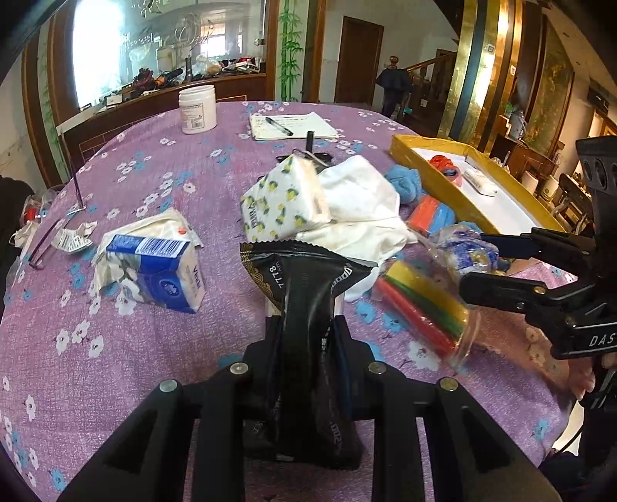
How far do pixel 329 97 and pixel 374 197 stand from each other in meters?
5.049

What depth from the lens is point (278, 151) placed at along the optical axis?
362 millimetres

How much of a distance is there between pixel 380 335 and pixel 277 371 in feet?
0.331

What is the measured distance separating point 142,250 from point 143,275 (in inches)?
0.76

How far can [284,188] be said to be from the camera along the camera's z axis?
0.162 metres

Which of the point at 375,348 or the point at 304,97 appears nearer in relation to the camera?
the point at 375,348

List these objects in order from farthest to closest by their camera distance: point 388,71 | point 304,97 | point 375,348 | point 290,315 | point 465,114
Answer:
1. point 388,71
2. point 465,114
3. point 304,97
4. point 375,348
5. point 290,315

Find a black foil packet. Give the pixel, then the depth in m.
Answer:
[308,294], 0.110 m

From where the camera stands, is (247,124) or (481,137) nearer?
(247,124)

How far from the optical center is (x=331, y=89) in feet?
12.746

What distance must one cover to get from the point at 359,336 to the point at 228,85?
4.036 ft

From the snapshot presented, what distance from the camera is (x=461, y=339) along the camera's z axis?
14.1 cm

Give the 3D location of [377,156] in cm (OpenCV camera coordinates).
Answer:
(12.8, -19.1, 39.2)

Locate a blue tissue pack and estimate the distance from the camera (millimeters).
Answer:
[155, 267], 132 millimeters

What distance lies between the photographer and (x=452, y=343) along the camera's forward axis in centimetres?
13.8

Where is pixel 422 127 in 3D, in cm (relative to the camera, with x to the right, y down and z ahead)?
(151.5, -176.2, 252.6)

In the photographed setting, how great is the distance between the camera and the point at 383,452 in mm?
43

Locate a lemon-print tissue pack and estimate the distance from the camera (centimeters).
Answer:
[281, 205], 16.4 centimeters

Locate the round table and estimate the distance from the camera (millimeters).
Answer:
[161, 340], 144 millimeters

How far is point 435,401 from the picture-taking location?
61 millimetres

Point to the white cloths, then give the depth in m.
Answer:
[362,216], 0.189 m

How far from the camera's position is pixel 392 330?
0.541ft
